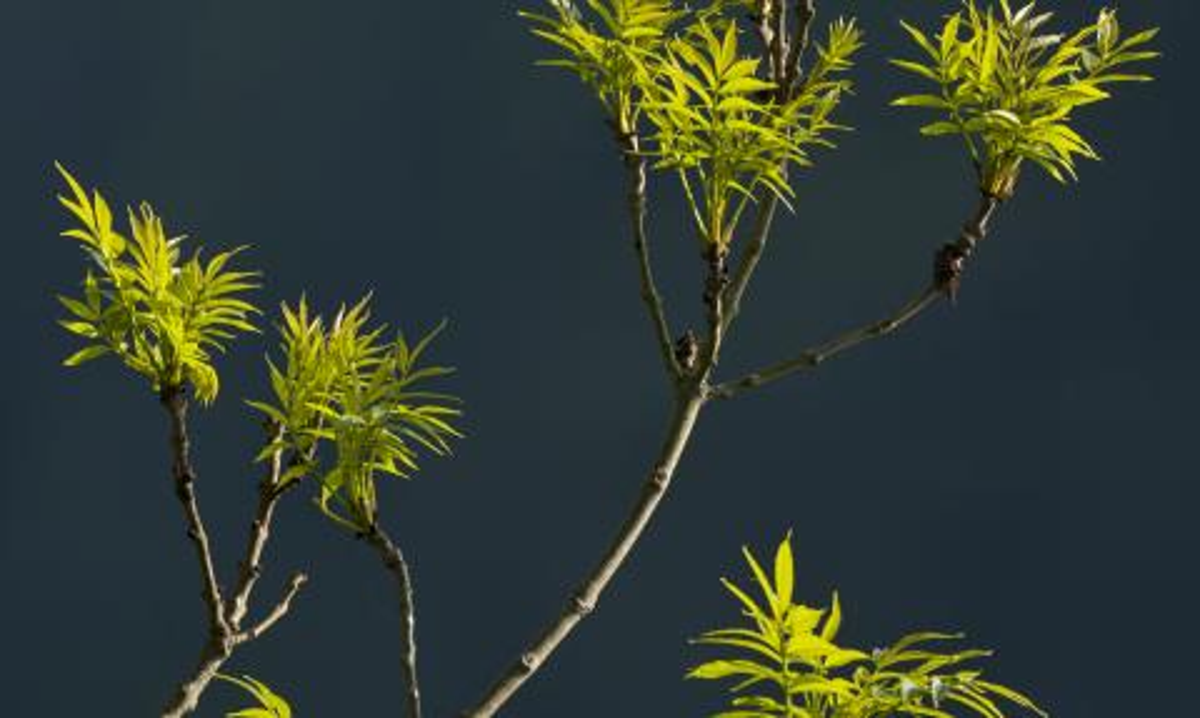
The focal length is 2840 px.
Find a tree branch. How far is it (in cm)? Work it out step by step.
Position in the image: (888, 323)
Edge pixels: (711, 396), (998, 206)
Apparent span = sqrt((998 - 711)^2 + (396 - 206)^2) = 344 px
True span ≈ 21.0 cm
Distance from the camera = focal length * true span / apparent span = 2840 * 21.0 / 344 = 173.4 cm
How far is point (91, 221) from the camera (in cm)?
172.8
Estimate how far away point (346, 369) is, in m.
1.83
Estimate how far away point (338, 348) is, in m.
1.83
